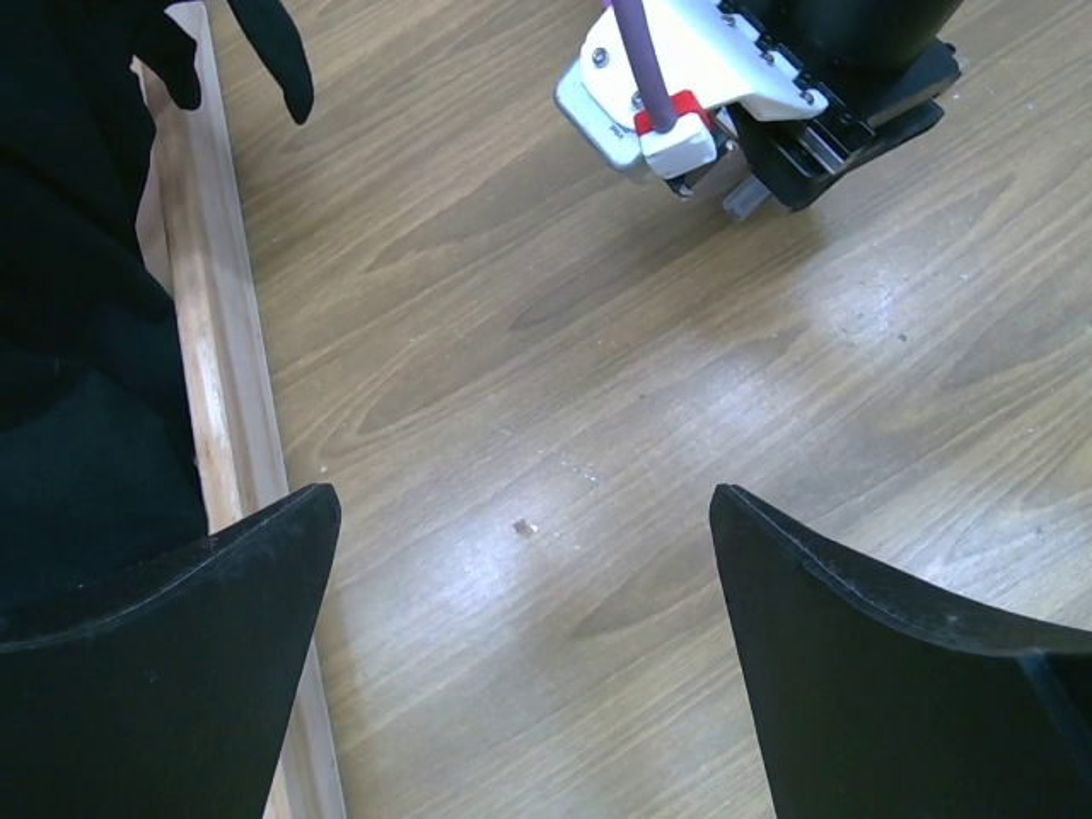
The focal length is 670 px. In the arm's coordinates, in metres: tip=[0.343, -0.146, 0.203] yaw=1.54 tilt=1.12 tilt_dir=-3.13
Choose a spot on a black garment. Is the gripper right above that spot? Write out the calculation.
Black garment: at (99, 490)
Where the gripper would land: (569, 547)
Offset right in the picture ≈ -0.185 m
Offset up in the picture ≈ 0.018 m
Picture right, in the arm's axes = (cos(yaw), sin(yaw)) = (cos(1.54), sin(1.54)) = (0.031, 1.000)
Picture up, in the arm's axes = (-sin(yaw), cos(yaw)) = (-1.000, 0.031)
Move = offset right · picture right + offset up · picture up = -0.185 · (0.031, 1.000) + 0.018 · (-1.000, 0.031) = (-0.024, -0.184) m
New position = tip + move = (0.343, -0.146) + (-0.024, -0.184) = (0.319, -0.330) m
Distance to move = √((-0.024)² + (-0.184)²) = 0.186 m
Lined up (within 0.02 m)? 0.186 ≥ 0.02, so no
